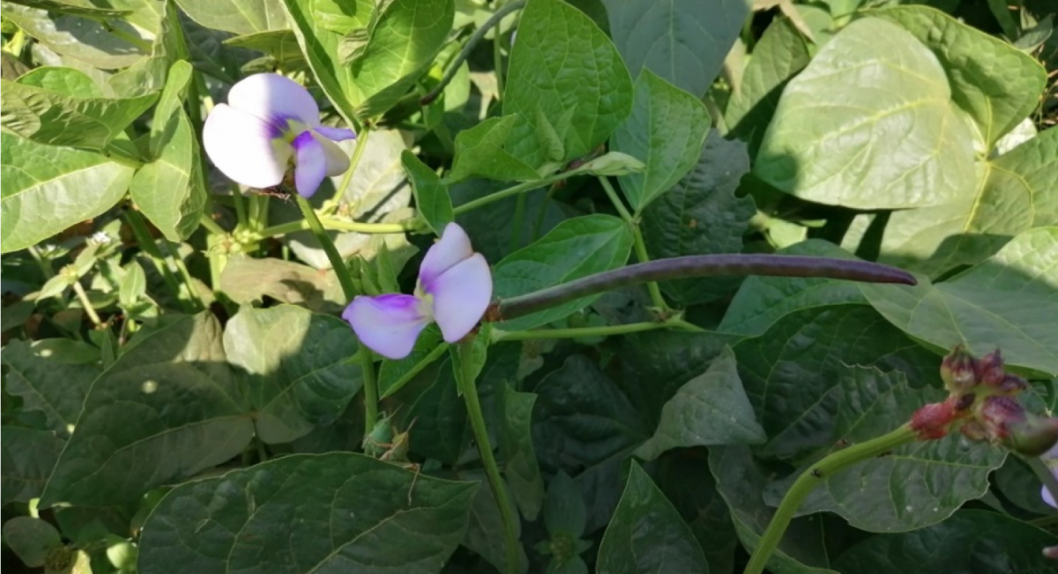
depth of the purple and white flower @ 273,136 (inches) = 10.3
sensor-to-surface at 483,141 distance (inches) = 11.3
point-to-point distance the green stem @ 578,331–the purple and white flower @ 273,136 (inches) = 3.8
depth to the broad green leaf @ 903,470 (inches) = 11.4
viewer distance to the green stem @ 578,331 (inches) = 12.6
camera-to-surface at 771,370 distance (inches) = 12.8
